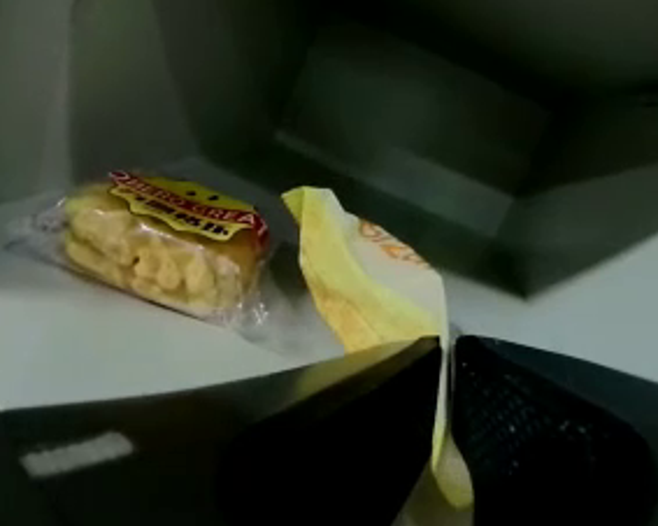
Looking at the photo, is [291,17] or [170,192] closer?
[170,192]

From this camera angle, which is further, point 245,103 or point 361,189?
point 361,189

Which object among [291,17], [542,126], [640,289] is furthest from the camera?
[542,126]

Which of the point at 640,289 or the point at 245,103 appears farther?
the point at 245,103

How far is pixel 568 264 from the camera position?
235 mm

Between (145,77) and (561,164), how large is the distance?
0.371 m

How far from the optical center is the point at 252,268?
6.45 inches

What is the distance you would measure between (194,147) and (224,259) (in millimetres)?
187

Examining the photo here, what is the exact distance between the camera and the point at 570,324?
0.678ft

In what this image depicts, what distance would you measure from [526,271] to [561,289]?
0.077 meters

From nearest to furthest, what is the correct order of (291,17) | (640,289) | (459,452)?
(459,452) < (640,289) < (291,17)

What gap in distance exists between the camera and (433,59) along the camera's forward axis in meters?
0.361

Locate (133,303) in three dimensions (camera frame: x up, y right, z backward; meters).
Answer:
(-0.019, -0.081, -0.151)

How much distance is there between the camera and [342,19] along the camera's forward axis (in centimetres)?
37.2

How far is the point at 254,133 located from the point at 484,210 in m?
0.298

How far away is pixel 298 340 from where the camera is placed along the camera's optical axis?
0.167 m

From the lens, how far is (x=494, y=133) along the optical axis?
0.377m

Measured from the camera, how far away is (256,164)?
37.7 cm

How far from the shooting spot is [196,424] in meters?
0.059

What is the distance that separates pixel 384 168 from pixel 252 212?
0.294 meters

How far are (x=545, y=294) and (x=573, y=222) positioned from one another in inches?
2.61

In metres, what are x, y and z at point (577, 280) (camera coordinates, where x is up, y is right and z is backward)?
(-0.022, 0.174, -0.215)

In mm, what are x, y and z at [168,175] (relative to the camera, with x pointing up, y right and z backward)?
(59, -121, -262)
